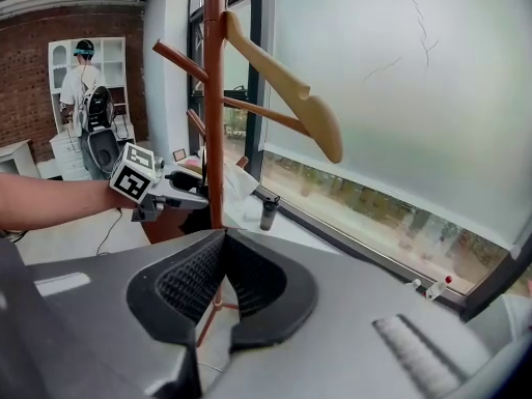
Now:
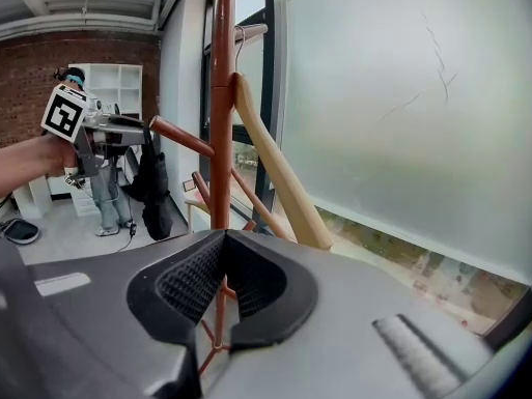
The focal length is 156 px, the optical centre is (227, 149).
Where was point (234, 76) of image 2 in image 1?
[225, 13]
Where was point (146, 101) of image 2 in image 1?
[130, 73]
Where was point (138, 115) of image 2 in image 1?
[123, 89]
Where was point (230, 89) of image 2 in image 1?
[222, 24]
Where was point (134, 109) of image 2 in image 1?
[118, 83]
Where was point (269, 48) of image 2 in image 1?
[256, 12]
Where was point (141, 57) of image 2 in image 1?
[123, 29]
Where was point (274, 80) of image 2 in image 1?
[261, 44]
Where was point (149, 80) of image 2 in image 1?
[133, 52]
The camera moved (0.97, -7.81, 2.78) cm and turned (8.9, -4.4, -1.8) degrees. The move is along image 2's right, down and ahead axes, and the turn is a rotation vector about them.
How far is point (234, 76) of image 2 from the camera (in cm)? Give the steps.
Match in image 1: (225, 13)
Lens distortion: too large to triangulate
Depth by eye ≈ 19.9 cm
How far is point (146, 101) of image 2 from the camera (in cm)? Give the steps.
Match in image 1: (130, 73)
Lens distortion: too large to triangulate
Depth by eye ≈ 227.0 cm
